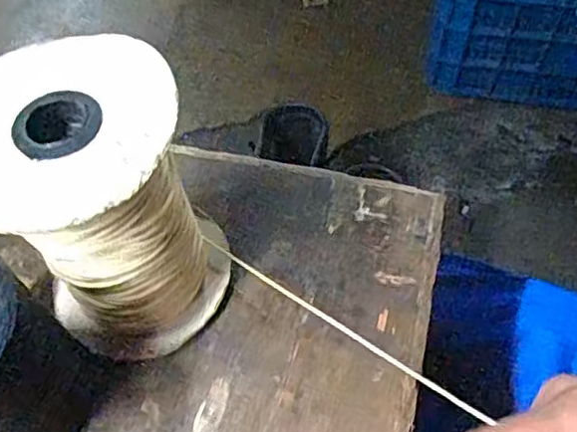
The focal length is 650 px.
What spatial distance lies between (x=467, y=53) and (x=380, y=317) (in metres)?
1.02

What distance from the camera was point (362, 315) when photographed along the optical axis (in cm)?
36.4

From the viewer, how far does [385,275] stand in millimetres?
375

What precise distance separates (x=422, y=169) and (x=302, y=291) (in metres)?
0.97

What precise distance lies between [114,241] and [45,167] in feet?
0.16

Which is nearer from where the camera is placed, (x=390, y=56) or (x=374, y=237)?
(x=374, y=237)

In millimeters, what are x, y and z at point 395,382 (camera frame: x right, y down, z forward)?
(55, 87, 340)

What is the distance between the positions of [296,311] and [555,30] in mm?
1018

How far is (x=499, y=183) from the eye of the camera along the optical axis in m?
1.29

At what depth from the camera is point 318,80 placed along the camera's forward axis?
1.37m

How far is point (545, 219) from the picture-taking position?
1.29m

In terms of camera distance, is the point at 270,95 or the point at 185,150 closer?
the point at 185,150

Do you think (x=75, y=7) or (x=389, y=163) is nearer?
(x=389, y=163)

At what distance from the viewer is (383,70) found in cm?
133.8

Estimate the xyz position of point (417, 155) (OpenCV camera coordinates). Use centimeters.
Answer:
(25.7, -12.1, 130.7)

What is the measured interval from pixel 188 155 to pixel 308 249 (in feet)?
0.35

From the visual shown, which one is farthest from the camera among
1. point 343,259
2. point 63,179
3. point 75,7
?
point 75,7

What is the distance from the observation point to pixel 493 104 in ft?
4.42

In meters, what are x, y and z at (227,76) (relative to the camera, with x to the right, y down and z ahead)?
(-0.133, -0.305, 1.408)

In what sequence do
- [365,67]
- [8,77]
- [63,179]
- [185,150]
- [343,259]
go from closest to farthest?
[63,179]
[8,77]
[343,259]
[185,150]
[365,67]

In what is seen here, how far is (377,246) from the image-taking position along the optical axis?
1.269 ft

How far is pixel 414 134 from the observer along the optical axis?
133.5 centimetres

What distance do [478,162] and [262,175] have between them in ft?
3.20
